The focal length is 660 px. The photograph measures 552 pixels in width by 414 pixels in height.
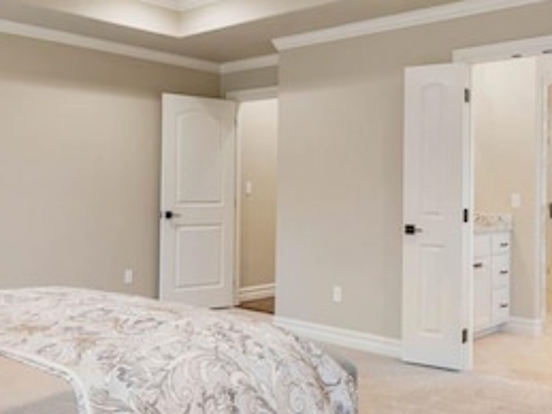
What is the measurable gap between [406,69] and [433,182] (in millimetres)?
851

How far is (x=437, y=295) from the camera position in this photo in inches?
184

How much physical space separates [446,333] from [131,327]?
298cm

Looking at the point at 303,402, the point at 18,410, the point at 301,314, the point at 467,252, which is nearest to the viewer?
the point at 18,410

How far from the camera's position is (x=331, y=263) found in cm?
537

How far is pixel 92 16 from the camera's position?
4898 millimetres

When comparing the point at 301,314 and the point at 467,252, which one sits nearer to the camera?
the point at 467,252

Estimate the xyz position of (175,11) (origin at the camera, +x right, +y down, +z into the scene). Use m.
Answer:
(-0.85, -1.64, 5.45)

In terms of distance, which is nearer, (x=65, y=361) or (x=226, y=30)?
(x=65, y=361)

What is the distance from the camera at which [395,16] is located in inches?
191

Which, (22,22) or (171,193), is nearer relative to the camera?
(22,22)

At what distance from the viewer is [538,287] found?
5.99 meters

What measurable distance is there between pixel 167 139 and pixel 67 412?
4.59 metres

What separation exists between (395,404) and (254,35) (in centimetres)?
313

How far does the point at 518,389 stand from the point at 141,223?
134 inches

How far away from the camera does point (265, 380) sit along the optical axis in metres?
2.09

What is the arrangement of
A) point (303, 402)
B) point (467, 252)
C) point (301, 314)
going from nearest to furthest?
point (303, 402) → point (467, 252) → point (301, 314)

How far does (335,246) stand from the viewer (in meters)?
5.34

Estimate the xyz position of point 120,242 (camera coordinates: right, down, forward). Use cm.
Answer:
(-139, 31, 582)

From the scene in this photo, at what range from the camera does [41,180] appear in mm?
5248

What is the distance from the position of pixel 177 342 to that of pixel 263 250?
18.3 ft

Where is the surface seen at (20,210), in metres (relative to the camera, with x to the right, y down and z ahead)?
(-2.02, 0.02, 5.11)

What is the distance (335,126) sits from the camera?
5.34 meters
